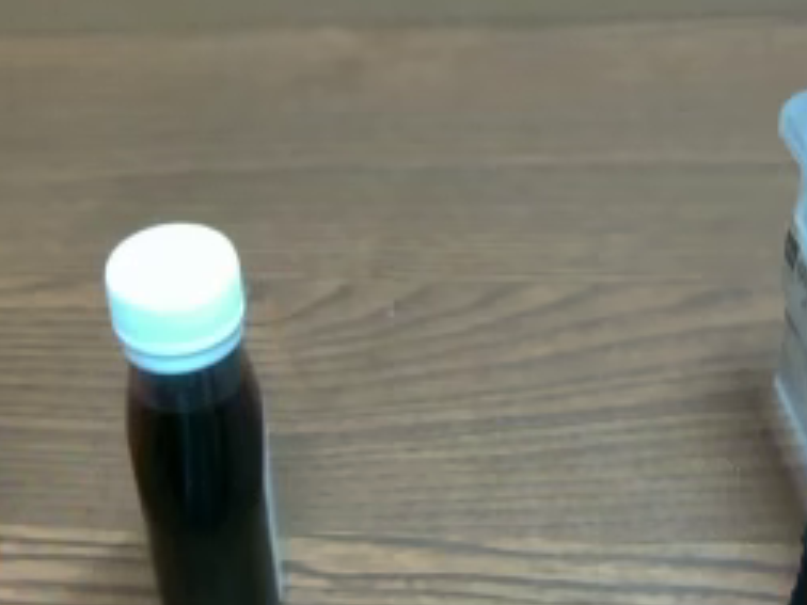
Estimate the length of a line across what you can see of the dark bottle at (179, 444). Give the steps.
Actual size: about 2.9 cm
Edge pixels: (133, 451), (263, 433)
Size in pixels = sqrt((263 - 133)^2 + (451 - 433)^2) = 131 px
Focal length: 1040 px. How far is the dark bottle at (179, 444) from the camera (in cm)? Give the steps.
Distance from the camera = focal length * actual size / size in pixels = 1040 * 2.9 / 131 = 23.0 cm
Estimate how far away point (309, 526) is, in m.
0.303
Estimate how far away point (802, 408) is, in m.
0.312
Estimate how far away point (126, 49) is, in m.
0.616
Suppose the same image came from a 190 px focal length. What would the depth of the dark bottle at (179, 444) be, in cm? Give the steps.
Distance from the camera = focal length * actual size / size in pixels = 190 * 2.9 / 131 = 4.2 cm
